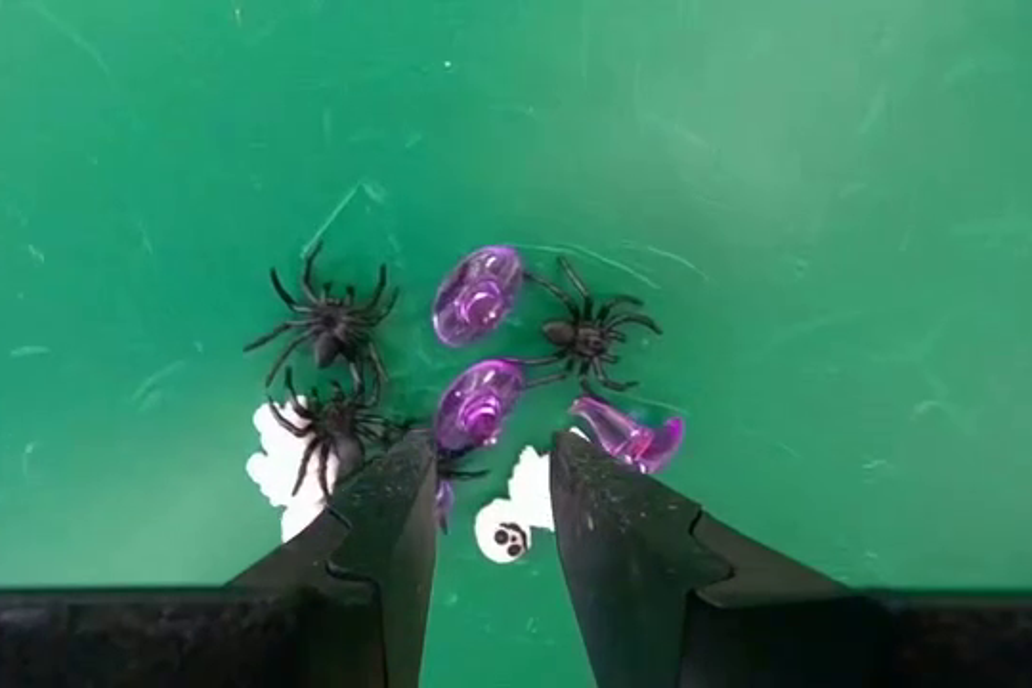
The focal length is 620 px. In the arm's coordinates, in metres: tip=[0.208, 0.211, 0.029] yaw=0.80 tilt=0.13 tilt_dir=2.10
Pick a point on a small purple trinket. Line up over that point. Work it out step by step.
Small purple trinket: pixel (474, 299)
Spot straight below the gripper: (481, 409)
Gap right in the image ~ -0.001 m
Gap up in the image ~ 0.024 m
Image right, in the arm's axes = (cos(yaw), sin(yaw)) = (cos(0.80), sin(0.80)) = (0.697, 0.717)
Image up, in the arm's axes = (-sin(yaw), cos(yaw)) = (-0.717, 0.697)
Move = gap right * image right + gap up * image up = -0.001 * (0.697, 0.717) + 0.024 * (-0.717, 0.697) = (-0.018, 0.016) m
New position = tip + move = (0.208, 0.211) + (-0.018, 0.016) = (0.190, 0.227) m
Distance to move = sqrt((-0.018)**2 + 0.016**2) = 0.024 m
Lined up to begin with (within 0.02 m)? 0.024 >= 0.02, so no
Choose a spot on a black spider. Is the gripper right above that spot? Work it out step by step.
Black spider: pixel (339, 323)
Spot straight below the gripper: (481, 409)
Gap right in the image ~ -0.030 m
Gap up in the image ~ 0.020 m
Image right, in the arm's axes = (cos(yaw), sin(yaw)) = (cos(0.80), sin(0.80)) = (0.697, 0.717)
Image up, in the arm's axes = (-sin(yaw), cos(yaw)) = (-0.717, 0.697)
Move = gap right * image right + gap up * image up = -0.030 * (0.697, 0.717) + 0.020 * (-0.717, 0.697) = (-0.035, -0.008) m
New position = tip + move = (0.208, 0.211) + (-0.035, -0.008) = (0.173, 0.203) m
Distance to move = sqrt((-0.035)**2 + (-0.008)**2) = 0.036 m
Lined up (within 0.02 m)? 0.036 >= 0.02, so no
